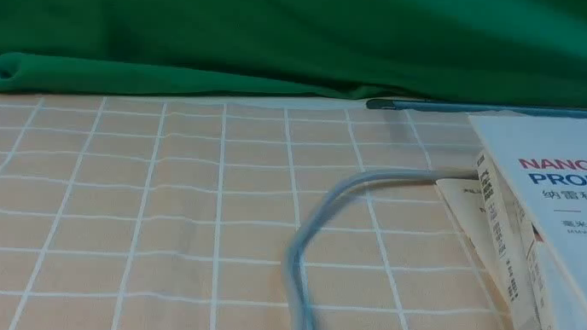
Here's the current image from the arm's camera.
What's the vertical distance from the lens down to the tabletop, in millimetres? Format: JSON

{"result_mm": 219}

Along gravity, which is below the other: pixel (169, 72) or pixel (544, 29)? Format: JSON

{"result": "pixel (169, 72)"}

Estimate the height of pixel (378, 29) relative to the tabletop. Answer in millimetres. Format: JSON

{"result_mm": 51}

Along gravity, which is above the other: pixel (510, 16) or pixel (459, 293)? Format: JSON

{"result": "pixel (510, 16)"}

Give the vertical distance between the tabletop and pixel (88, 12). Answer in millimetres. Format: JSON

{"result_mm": 57}

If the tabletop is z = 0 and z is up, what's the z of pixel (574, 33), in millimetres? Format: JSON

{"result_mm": 52}

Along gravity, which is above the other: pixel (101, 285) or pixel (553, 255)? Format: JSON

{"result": "pixel (553, 255)"}

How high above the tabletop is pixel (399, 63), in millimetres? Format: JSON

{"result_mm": 26}

